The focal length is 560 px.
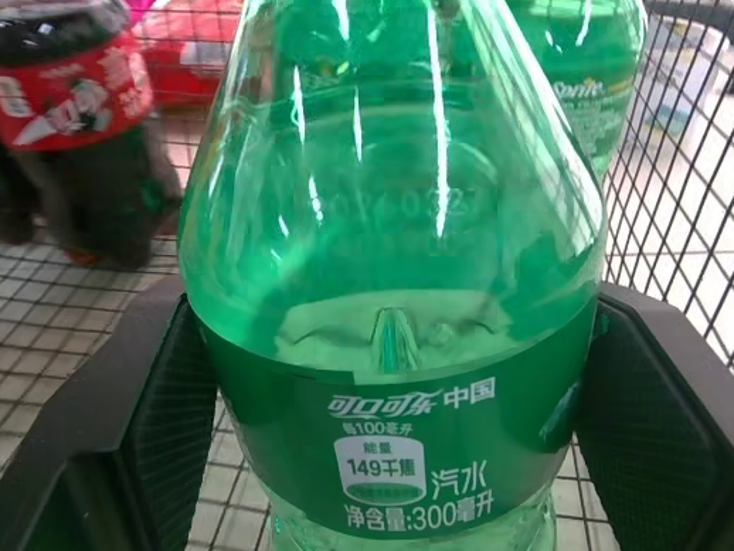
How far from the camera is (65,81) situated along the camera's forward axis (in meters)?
0.203

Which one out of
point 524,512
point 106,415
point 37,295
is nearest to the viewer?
point 106,415

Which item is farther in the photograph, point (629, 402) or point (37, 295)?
point (37, 295)

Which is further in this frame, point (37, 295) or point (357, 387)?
point (37, 295)

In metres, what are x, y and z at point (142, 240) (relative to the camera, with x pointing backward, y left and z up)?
(-0.260, 0.107, 0.017)

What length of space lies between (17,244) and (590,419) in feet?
0.975

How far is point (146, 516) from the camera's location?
6.2 cm

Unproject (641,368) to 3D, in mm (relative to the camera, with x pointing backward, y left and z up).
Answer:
(-72, -34, -12)

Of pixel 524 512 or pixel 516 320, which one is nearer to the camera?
pixel 516 320

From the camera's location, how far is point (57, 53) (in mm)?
197

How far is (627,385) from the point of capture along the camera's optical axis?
7.5 cm

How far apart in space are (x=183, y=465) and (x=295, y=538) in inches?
1.24

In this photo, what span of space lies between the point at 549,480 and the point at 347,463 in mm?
34

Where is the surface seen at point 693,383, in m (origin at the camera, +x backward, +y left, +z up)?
(-0.066, -0.037, -0.012)

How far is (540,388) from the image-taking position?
0.228ft

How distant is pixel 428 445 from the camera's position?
0.224 ft

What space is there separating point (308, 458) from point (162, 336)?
2.4 cm

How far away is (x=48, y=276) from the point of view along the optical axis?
26.9 centimetres

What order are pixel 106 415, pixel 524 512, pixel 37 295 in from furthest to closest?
1. pixel 37 295
2. pixel 524 512
3. pixel 106 415

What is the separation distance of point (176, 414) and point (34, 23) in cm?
19.3

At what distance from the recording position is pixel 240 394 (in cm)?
7.1

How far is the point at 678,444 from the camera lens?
66 millimetres

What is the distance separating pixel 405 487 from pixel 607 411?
0.099 feet
